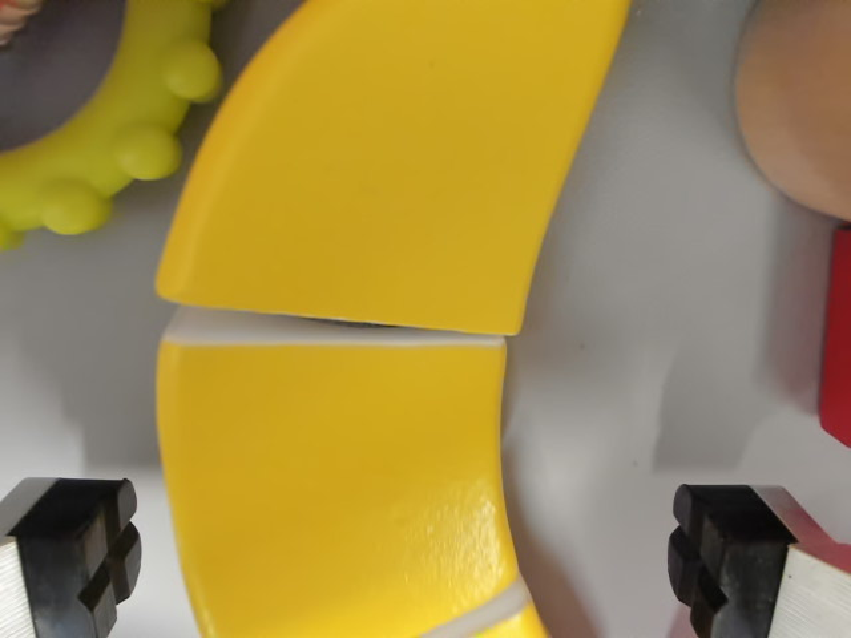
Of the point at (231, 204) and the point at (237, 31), the point at (237, 31) is lower.
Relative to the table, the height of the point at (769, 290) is 0.000 meters.
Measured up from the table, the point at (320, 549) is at 0.034 meters.
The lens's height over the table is 0.103 meters.
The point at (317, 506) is 0.033 meters above the table.
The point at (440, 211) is 0.028 meters above the table.
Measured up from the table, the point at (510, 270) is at 0.025 meters.
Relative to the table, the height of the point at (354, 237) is 0.031 meters.
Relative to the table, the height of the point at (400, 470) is 0.030 meters.
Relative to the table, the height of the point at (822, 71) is 0.021 meters.
